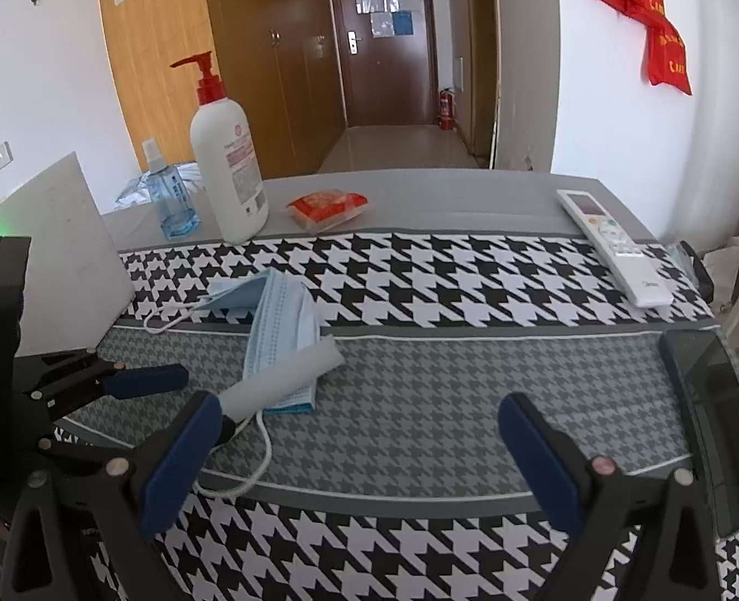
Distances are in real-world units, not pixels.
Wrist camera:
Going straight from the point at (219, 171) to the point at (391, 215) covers 7 inches.
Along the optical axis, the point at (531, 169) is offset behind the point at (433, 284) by 40 inches.
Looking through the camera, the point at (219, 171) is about 11 inches away.
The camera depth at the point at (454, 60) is 106 inches.
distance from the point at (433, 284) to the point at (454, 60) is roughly 138 inches
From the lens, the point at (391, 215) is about 13 inches away.
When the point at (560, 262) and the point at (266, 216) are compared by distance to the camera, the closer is the point at (560, 262).
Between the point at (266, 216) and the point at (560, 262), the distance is 12 inches.
